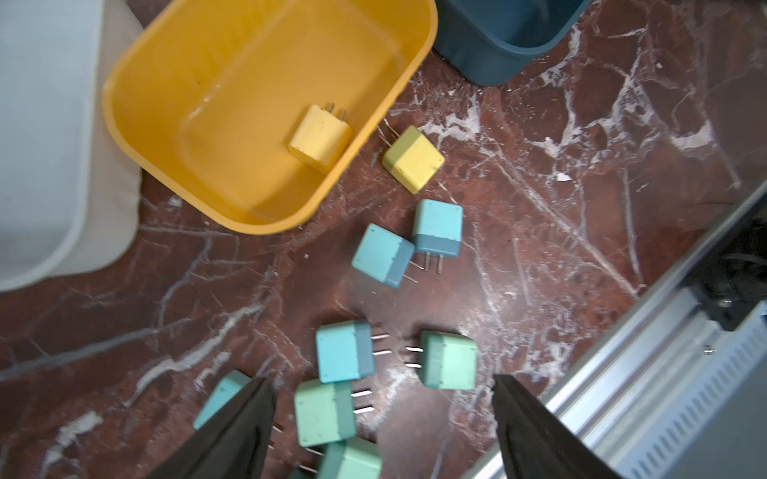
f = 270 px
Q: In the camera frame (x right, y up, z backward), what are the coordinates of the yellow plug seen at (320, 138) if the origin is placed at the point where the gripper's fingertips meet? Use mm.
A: (-53, 131, -138)
